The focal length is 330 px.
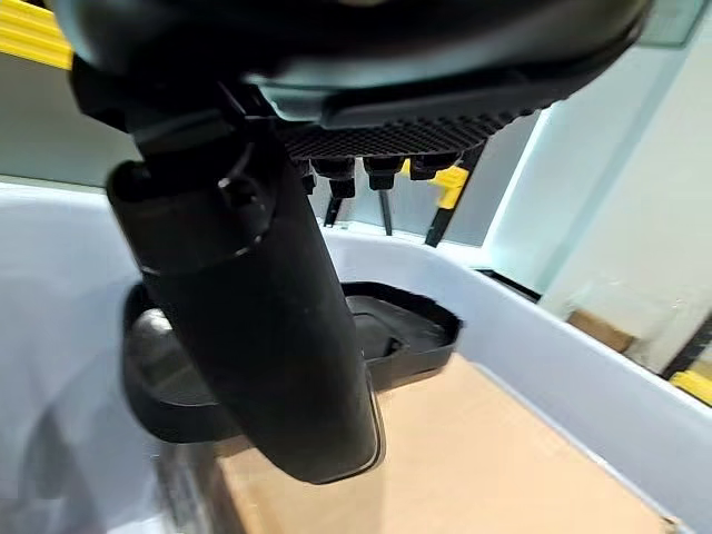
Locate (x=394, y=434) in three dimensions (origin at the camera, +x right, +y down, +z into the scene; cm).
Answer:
(3.0, 11.1, 23.4)

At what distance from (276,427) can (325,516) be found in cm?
12.3

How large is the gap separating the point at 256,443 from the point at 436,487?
16.7 centimetres

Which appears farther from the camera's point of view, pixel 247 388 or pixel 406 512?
pixel 406 512

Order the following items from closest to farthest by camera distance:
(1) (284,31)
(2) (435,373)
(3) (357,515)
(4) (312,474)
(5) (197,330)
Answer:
(1) (284,31), (5) (197,330), (4) (312,474), (3) (357,515), (2) (435,373)

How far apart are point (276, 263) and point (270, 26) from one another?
36mm

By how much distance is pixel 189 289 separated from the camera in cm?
6.3

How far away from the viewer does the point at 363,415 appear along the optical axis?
0.305ft

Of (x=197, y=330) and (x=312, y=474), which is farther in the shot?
(x=312, y=474)

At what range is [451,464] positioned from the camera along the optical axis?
0.747 feet

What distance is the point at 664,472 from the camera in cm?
23.0

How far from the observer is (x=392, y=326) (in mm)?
326

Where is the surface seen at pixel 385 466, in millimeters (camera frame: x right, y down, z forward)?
(21, 119, 209)

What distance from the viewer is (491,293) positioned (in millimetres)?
333

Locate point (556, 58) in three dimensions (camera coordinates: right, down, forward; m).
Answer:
(0.030, -0.031, 0.048)

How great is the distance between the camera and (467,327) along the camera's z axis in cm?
34.0

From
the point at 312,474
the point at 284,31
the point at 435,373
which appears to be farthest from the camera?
the point at 435,373

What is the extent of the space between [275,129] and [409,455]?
0.733 feet

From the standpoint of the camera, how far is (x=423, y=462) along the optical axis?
22.1 centimetres

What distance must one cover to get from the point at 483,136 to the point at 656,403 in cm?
28.6

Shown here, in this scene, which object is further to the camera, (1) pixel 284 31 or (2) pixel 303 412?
(2) pixel 303 412

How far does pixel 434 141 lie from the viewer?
0.235 ft

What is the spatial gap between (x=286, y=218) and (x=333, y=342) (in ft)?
0.099
